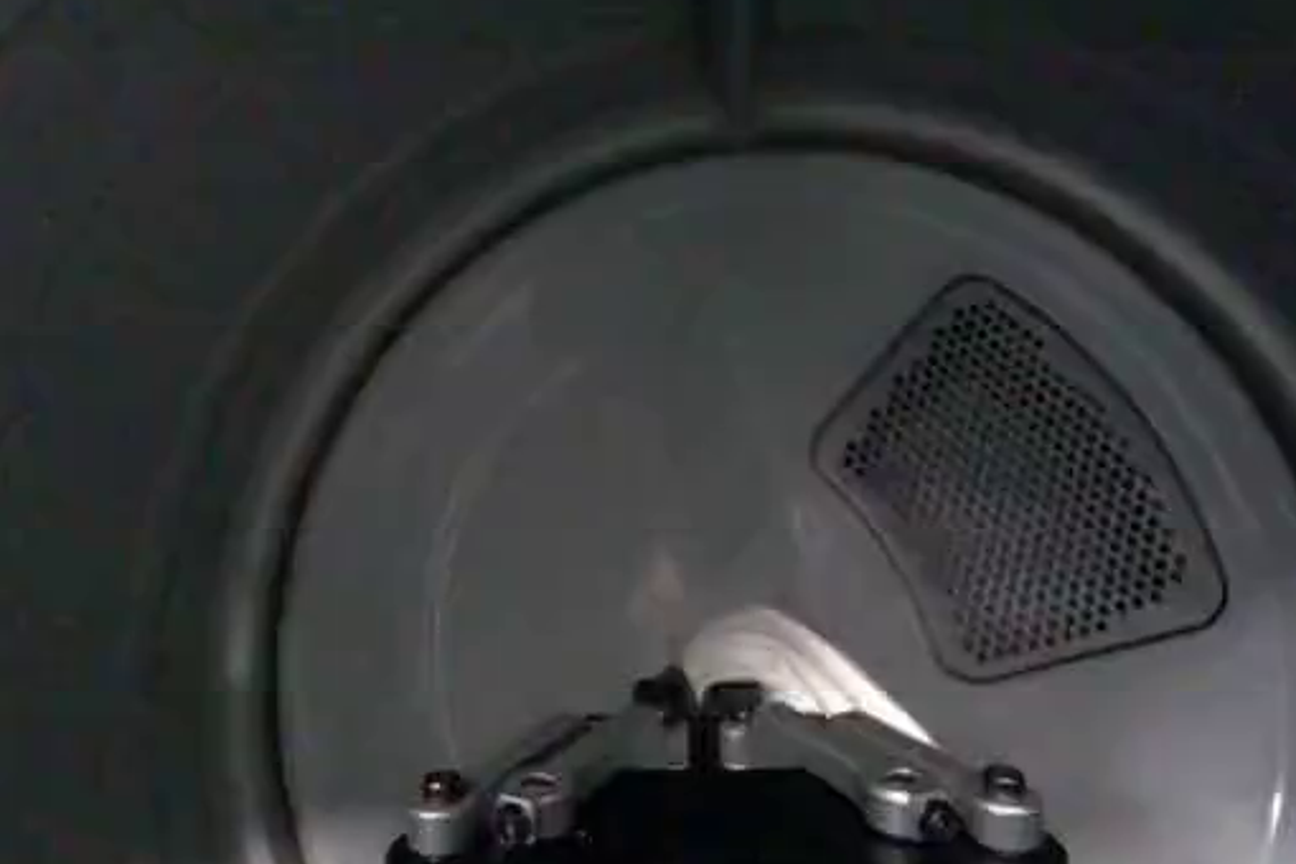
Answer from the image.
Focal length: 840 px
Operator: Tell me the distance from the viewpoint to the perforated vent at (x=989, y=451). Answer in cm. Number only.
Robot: 51.6
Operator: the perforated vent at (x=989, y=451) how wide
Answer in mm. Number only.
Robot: 167
